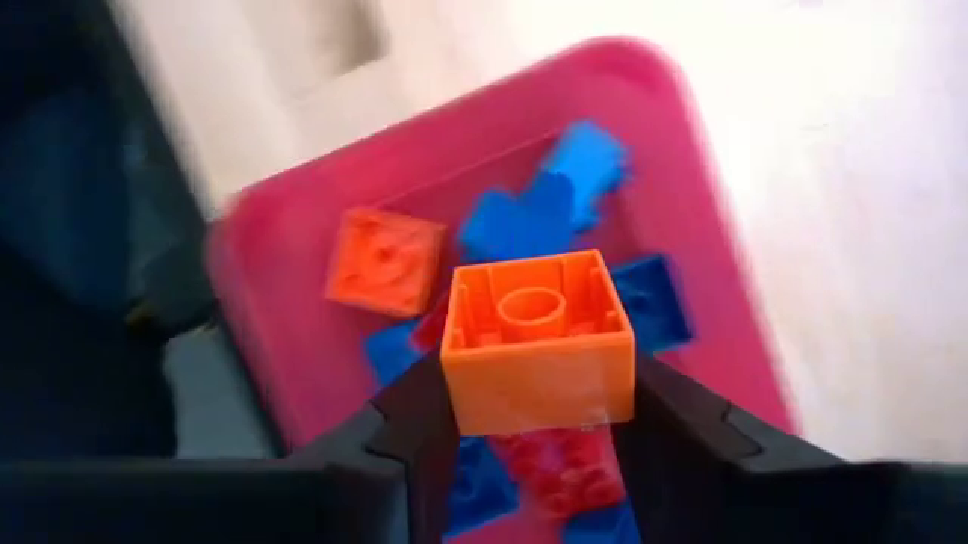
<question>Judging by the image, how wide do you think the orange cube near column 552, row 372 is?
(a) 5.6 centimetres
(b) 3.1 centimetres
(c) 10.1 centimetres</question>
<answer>(b)</answer>
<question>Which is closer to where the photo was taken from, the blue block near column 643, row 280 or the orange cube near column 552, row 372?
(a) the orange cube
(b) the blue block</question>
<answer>(a)</answer>
